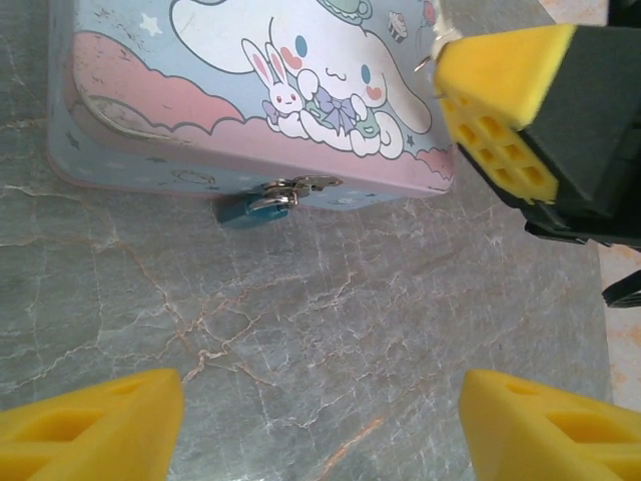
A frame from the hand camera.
checking depth order, pixel (336, 346) or pixel (425, 92) nearer the camera?
A: pixel (425, 92)
B: pixel (336, 346)
-> A
checking depth order, pixel (262, 195) or pixel (272, 244) nearer the camera?
A: pixel (272, 244)
B: pixel (262, 195)
-> B
checking depth order, pixel (175, 344) or pixel (313, 292) nearer the camera?
A: pixel (175, 344)
B: pixel (313, 292)
-> A
Can you tell how far pixel (342, 320) is from the camera?
A: 0.058 m
B: 0.244 m
C: 0.119 m
D: 0.501 m
-> B
Taking depth into account, what's the distance between pixel (272, 244) and pixel (262, 195)?
A: 0.080 m
B: 0.017 m
C: 0.029 m
D: 0.048 m
-> D
